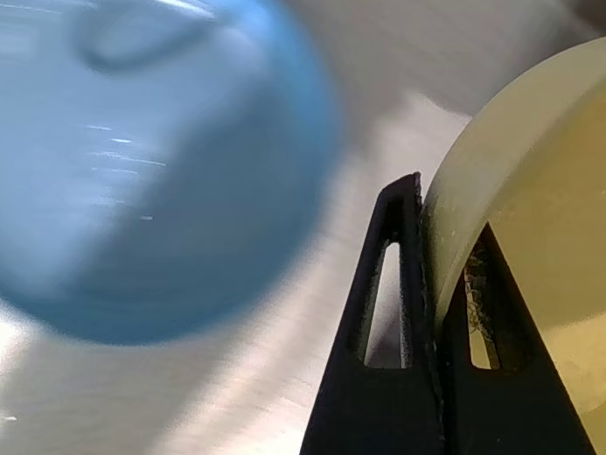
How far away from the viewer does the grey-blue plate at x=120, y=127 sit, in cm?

About 29.8 centimetres.

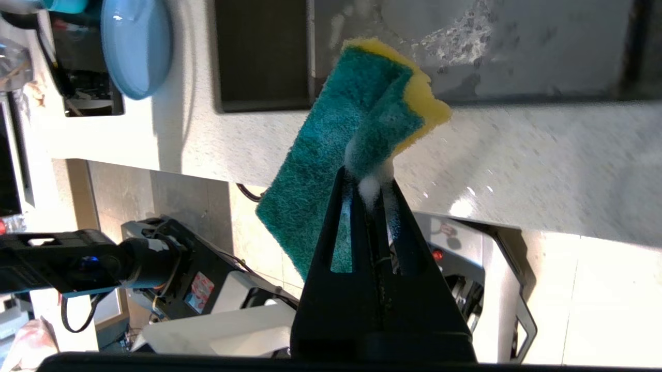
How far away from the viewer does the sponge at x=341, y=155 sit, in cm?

About 12.4 centimetres.

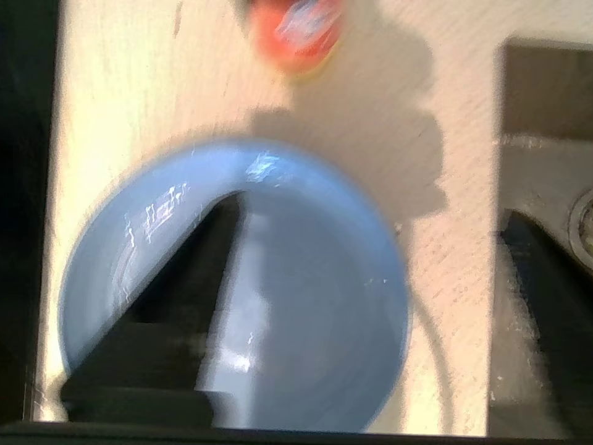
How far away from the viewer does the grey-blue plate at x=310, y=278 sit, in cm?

About 26.2 centimetres.

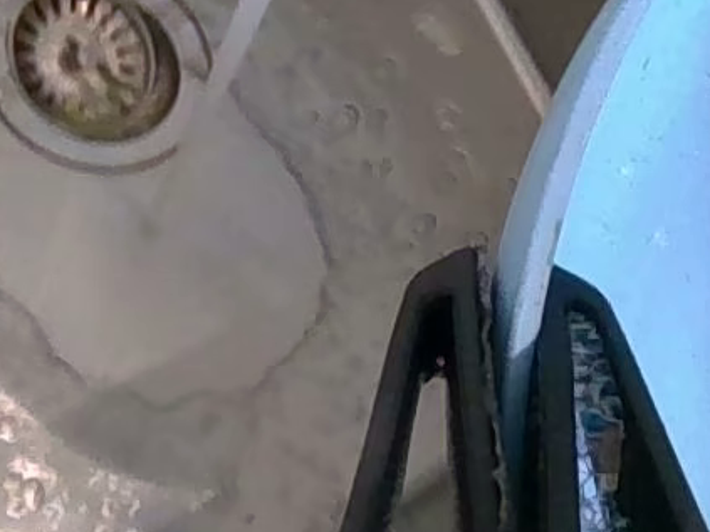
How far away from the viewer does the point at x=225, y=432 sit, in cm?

About 51.7 centimetres.

